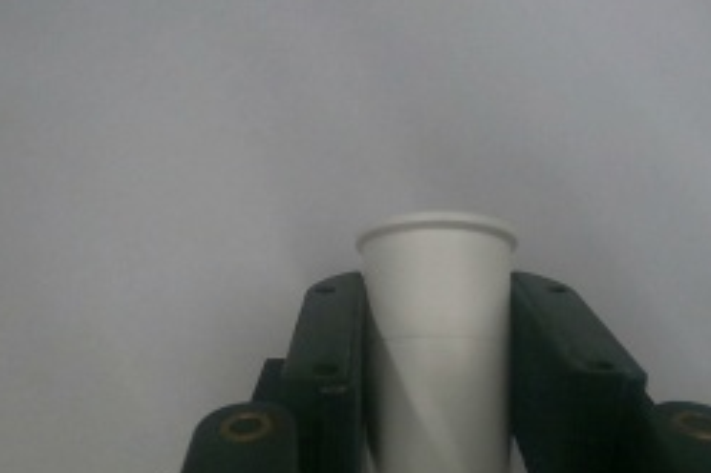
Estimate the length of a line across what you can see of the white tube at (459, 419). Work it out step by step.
True size ≈ 1.6 cm
Endpoints: (377, 419), (508, 419)
Size in pixels = 508 − 377 = 131 px
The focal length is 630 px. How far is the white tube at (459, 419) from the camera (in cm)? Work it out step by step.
Distance = focal length × true size / size in pixels = 630 × 1.6 / 131 = 7.7 cm
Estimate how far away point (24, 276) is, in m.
0.113
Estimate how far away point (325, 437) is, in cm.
6.6
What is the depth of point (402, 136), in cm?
12.7
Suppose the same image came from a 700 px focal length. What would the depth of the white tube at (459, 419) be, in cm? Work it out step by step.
Distance = focal length × true size / size in pixels = 700 × 1.6 / 131 = 8.5 cm
